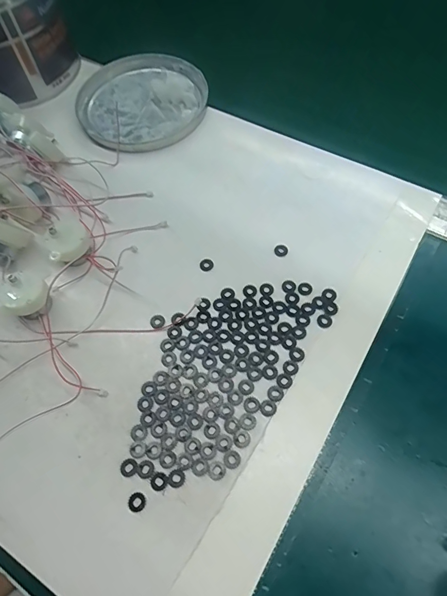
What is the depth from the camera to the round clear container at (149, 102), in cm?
41.2
